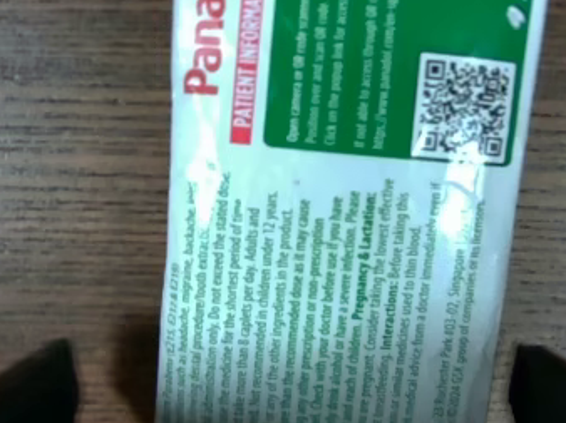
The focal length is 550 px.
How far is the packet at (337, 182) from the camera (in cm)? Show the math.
Physical size ≈ 4.7 cm
Edges: (171, 170), (517, 197)
Size in pixels = √((517 - 171)² + (197 - 170)²) = 347 px
Depth = focal length × physical size / size in pixels = 550 × 4.7 / 347 = 7.4 cm
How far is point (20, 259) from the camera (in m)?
0.106
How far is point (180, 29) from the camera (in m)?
0.073
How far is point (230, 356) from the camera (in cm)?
7.6
